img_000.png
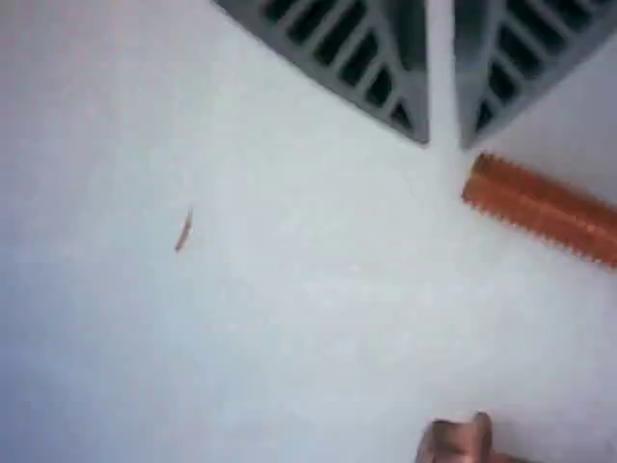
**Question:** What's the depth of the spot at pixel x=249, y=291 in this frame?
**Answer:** It's 17 cm away.

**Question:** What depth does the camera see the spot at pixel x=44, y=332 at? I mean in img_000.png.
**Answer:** I'd estimate 16 cm.

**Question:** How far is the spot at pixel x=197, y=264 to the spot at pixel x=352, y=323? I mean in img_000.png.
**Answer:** ~6 cm

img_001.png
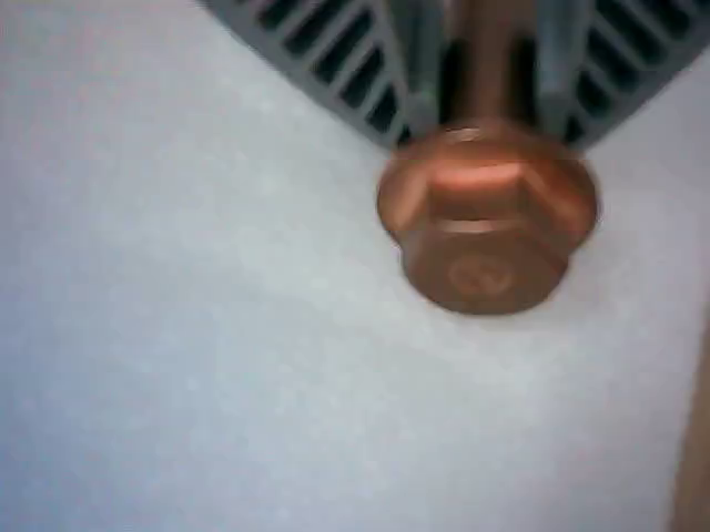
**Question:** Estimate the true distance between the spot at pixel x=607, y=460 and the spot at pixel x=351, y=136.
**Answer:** I get 11 cm.

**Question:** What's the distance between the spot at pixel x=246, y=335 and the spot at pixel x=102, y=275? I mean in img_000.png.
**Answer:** 6 cm

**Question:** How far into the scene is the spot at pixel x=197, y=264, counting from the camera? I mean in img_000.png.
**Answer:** It's roughly 17 cm from the lens.

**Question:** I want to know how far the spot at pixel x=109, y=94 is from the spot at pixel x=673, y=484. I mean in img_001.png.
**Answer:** About 18 cm, straight-line.

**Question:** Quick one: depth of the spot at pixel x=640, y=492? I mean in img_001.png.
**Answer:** It's about 14 cm away.

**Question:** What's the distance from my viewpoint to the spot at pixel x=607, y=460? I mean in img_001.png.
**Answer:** Roughly 14 cm from the viewpoint.

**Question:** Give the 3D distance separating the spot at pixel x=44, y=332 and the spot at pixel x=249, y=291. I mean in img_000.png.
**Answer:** roughly 7 cm

